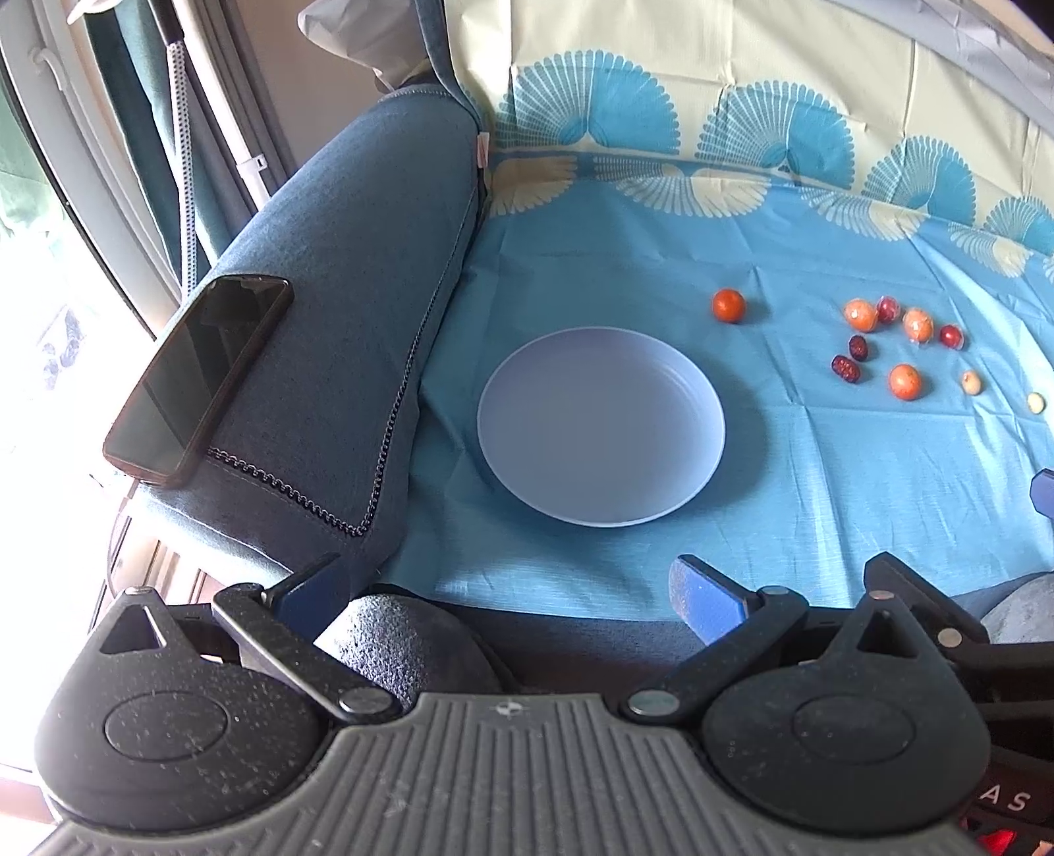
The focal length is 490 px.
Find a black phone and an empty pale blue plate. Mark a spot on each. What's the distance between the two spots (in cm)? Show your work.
Black phone: at (197, 375), depth ≈ 25.2 cm
Empty pale blue plate: at (601, 425), depth ≈ 40.0 cm
Offset across the image ≈ 26.6 cm
Depth offset = 40.0 - 25.2 = 14.8 cm
Total distance = √(offset across the image² + depth offset²) = √(26.6² + 14.8²) = 30.4 cm
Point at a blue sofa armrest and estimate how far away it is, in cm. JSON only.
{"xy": [343, 277], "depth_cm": 34.3}
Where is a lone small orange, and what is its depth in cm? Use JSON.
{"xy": [728, 305], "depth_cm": 45.7}
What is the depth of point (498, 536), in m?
0.342
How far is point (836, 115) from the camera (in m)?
0.489
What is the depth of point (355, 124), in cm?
52.6
